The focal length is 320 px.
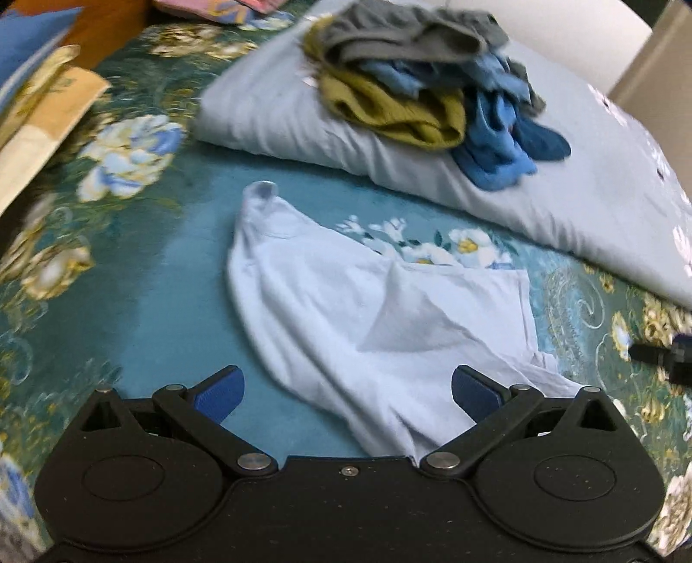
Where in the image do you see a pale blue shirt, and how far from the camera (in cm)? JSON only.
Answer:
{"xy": [346, 312], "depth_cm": 32.8}

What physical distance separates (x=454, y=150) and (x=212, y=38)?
646 mm

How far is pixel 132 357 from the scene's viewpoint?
274mm

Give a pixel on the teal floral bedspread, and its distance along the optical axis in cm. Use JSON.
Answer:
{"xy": [164, 277], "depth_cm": 31.8}

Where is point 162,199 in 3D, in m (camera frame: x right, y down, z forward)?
(-0.247, -0.116, 0.359)

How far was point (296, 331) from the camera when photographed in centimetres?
30.4

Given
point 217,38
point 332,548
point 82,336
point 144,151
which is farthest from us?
point 217,38

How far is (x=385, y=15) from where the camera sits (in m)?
0.358

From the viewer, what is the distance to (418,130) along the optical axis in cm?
36.3

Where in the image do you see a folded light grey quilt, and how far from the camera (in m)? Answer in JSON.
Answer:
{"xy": [562, 203], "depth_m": 0.426}

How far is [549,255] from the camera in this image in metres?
0.432

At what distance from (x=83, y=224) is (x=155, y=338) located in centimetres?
21.7

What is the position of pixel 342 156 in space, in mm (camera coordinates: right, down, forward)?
(-11, -165, 380)

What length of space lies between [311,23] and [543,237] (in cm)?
59.1

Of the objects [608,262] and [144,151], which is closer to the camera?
[144,151]

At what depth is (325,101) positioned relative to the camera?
374mm

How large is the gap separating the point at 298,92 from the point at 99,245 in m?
0.335

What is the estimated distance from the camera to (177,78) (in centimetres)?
46.4

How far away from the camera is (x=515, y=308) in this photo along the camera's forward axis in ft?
1.232

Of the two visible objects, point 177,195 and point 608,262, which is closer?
point 177,195
